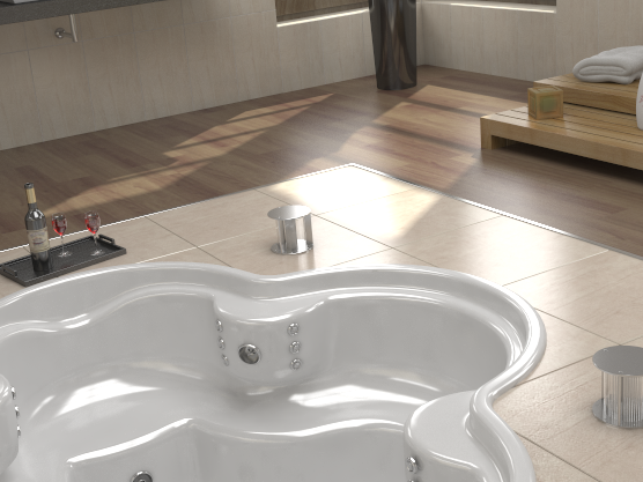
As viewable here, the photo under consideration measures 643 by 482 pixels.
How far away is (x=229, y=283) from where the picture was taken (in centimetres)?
335

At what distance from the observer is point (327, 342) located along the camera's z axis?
3295mm

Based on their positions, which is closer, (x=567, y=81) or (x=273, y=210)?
(x=273, y=210)

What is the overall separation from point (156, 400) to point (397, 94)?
3.01m

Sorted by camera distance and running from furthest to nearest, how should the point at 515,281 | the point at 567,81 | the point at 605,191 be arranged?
the point at 567,81 → the point at 605,191 → the point at 515,281

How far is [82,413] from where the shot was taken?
3.37 meters

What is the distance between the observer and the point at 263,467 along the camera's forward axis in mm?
3184

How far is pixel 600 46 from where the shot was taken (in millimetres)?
5428

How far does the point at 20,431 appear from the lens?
2.92m

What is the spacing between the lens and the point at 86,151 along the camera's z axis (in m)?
5.20

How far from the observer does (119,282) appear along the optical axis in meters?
3.47

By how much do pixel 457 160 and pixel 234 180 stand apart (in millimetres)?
973

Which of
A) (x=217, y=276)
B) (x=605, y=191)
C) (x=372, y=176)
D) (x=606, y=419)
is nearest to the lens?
(x=606, y=419)

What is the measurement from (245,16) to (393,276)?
312 cm

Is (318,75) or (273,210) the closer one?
(273,210)

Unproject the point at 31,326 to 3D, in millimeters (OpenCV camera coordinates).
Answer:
(-944, 279, 3305)

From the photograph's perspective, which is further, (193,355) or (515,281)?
(193,355)

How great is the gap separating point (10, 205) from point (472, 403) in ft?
8.70

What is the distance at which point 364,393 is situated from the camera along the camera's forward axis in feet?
10.9

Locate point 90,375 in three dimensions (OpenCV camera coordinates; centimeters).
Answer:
(-79, 46, 346)

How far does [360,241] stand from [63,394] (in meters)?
1.14

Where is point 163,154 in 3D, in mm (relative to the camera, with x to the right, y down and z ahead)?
(-778, -427, 5016)

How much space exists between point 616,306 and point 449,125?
2.32 metres
